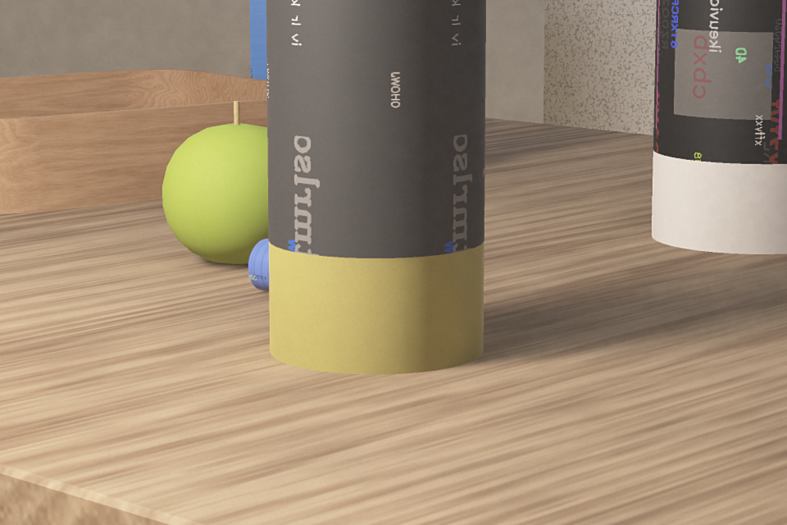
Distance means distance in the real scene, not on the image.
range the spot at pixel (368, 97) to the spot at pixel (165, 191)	8.9 inches.
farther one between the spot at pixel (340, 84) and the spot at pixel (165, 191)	The spot at pixel (165, 191).
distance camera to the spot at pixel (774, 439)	26.6 inches.
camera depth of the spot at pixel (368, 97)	29.2 inches.
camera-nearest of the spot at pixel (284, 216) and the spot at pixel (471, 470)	The spot at pixel (471, 470).
